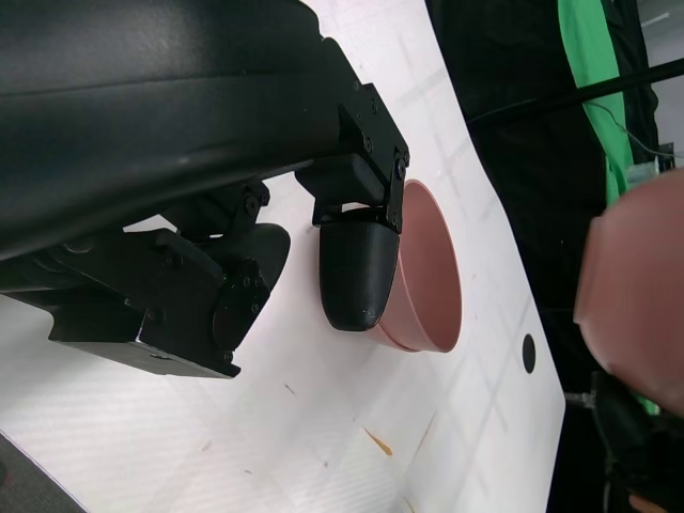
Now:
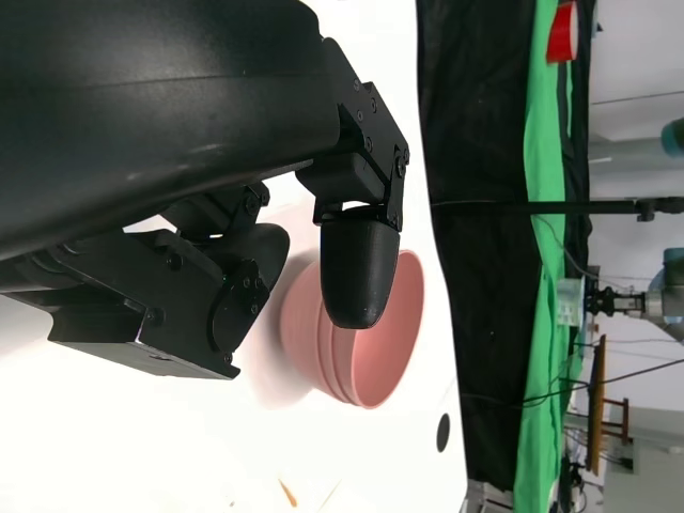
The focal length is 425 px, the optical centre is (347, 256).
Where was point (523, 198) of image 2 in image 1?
[570, 86]
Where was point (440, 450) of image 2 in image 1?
[529, 371]
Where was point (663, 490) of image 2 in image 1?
out of view
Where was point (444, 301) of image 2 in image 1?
[503, 219]
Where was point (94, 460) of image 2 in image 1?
[175, 450]
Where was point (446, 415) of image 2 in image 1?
[528, 336]
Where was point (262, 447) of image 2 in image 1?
[341, 405]
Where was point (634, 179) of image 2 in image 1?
out of view
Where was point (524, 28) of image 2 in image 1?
out of view
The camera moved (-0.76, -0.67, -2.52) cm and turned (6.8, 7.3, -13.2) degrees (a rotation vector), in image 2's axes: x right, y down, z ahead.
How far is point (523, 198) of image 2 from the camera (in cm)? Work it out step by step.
In image 1: (570, 86)
Lens distortion: small
Corrected for the turn = (570, 86) rotated by (-6.8, -7.3, 13.2) degrees = (523, 194)
Parallax in y = 194 - 198 = -4 px, too small to triangulate
Estimated depth ≈ 83.9 cm
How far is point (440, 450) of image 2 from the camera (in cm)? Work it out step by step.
In image 1: (529, 371)
Lens distortion: small
Corrected for the turn = (529, 371) rotated by (-6.8, -7.3, 13.2) degrees = (439, 454)
Parallax in y = 454 - 450 = 4 px, too small to triangulate
Estimated depth ≈ 65.0 cm
